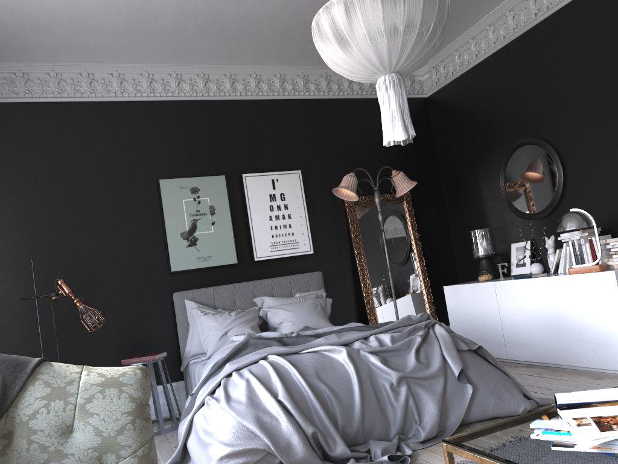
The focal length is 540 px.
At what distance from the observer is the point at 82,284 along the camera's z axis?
18.6ft

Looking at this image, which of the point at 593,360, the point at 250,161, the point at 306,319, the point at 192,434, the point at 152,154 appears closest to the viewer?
the point at 192,434

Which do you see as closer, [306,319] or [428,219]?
[306,319]

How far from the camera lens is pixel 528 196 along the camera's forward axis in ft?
19.8

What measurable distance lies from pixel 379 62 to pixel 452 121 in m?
4.61

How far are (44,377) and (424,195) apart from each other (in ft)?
20.1

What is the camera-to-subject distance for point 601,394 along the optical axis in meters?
1.61

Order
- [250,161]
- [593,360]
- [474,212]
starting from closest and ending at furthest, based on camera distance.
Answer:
1. [593,360]
2. [250,161]
3. [474,212]

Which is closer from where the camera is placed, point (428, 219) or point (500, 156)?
point (500, 156)

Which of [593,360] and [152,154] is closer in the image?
[593,360]

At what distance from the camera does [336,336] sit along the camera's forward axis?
13.7 ft

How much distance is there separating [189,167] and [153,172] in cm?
41

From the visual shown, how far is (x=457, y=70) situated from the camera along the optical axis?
6.89m

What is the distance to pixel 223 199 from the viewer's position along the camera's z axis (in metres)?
6.28

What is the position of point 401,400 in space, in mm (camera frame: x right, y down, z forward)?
(623, 1065, 3620)

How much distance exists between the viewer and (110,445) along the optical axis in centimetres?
183

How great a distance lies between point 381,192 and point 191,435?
4.38 metres

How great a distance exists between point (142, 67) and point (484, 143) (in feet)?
13.7

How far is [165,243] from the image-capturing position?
602cm

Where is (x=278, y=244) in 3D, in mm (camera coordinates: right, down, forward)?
(-368, 20, 6455)

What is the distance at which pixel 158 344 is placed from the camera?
586 cm

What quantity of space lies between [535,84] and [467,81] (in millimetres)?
1136

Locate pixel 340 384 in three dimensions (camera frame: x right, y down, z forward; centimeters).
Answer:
(21, 95, 359)
